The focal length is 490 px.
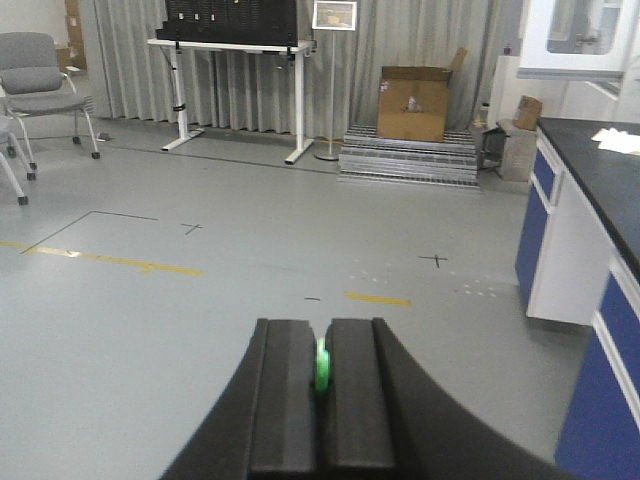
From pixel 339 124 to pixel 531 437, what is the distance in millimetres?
3114

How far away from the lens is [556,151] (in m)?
1.568

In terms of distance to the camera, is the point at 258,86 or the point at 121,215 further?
the point at 258,86

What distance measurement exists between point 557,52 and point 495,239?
3.401ft

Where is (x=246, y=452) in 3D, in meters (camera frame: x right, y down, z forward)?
(-0.011, 0.035, 0.075)

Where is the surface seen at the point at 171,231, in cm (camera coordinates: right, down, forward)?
(-77.2, 4.8, 258.8)

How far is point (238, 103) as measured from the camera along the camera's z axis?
4319 mm

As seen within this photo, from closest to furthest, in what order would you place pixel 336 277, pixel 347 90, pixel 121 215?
pixel 336 277, pixel 121 215, pixel 347 90

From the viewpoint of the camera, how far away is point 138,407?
1.507 meters

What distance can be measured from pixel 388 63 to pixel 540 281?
265.6cm

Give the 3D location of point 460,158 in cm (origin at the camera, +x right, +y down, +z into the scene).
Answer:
(98.5, -44.6, 345.1)

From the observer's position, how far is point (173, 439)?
1.400 meters

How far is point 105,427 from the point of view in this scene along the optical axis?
143.5 cm

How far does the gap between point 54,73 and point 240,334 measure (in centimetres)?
286.4

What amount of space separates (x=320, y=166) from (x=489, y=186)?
1187 mm

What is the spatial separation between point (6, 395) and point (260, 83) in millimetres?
3201

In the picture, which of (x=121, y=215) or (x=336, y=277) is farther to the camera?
(x=121, y=215)

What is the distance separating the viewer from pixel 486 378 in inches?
65.24

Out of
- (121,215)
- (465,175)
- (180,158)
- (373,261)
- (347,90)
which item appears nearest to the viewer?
(373,261)

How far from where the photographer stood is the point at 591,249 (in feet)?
5.494

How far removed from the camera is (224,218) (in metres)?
2.758

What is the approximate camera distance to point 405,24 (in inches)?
150.82

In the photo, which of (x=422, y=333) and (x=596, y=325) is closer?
(x=596, y=325)
